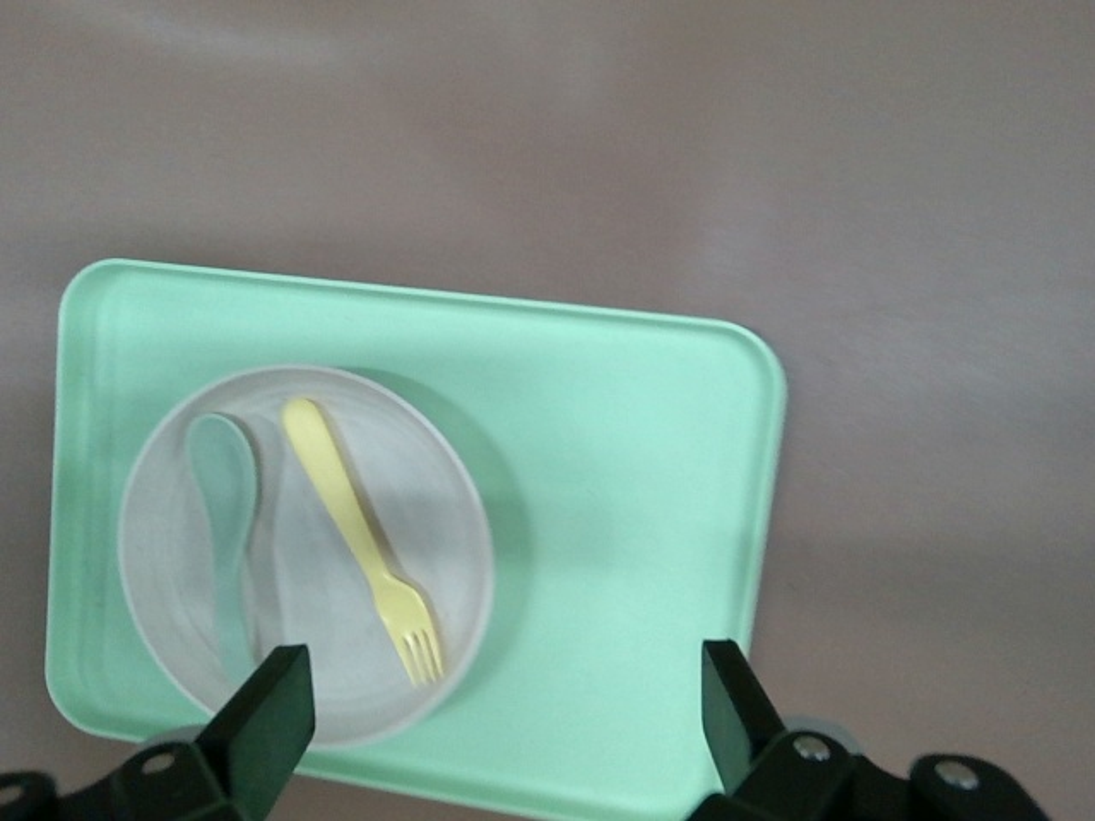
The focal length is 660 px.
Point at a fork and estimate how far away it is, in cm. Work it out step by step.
Position in the image: (404, 614)
Opposite edges: (295, 399), (437, 680)
Size in pixels = √((437 - 295)² + (680 - 399)²) = 315 px
Real size ≈ 16.4 cm
Depth = focal length × real size / size in pixels = 660 × 16.4 / 315 = 34.4 cm
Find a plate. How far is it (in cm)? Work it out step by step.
Position in the image: (305, 594)
Opposite edges: (126, 493), (488, 608)
Size in pixels = √((488 - 126)² + (608 - 493)²) = 380 px
Real size ≈ 20.0 cm
Depth = focal length × real size / size in pixels = 660 × 20.0 / 380 = 34.7 cm
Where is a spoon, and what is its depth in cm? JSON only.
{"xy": [218, 445], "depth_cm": 34.2}
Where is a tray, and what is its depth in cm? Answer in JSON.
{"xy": [613, 435], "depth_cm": 33.2}
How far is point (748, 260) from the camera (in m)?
0.320
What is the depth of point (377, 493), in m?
0.346
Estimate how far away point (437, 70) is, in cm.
33.1
